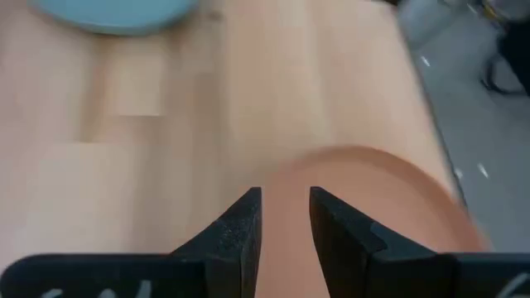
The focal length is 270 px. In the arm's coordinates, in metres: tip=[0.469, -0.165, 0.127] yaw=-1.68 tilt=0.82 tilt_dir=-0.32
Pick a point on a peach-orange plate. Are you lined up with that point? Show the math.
Peach-orange plate: pixel (411, 202)
Spot straight below the gripper: (241, 235)
Error right in the image ≈ 0.114 m
Error up in the image ≈ 0.019 m
Image right, in the arm's axes = (cos(yaw), sin(yaw)) = (cos(-1.68), sin(-1.68)) = (-0.109, -0.994)
Image up, in the arm's axes = (-sin(yaw), cos(yaw)) = (0.994, -0.109)
Move = error right × image right + error up × image up = 0.114 × (-0.109, -0.994) + 0.019 × (0.994, -0.109) = (0.006, -0.115) m
New position = tip + move = (0.469, -0.165) + (0.006, -0.115) = (0.475, -0.280) m
Length of the move = √(0.006² + (-0.115)²) = 0.115 m
Lined up (within 0.02 m)? 0.115 ≥ 0.02, so no
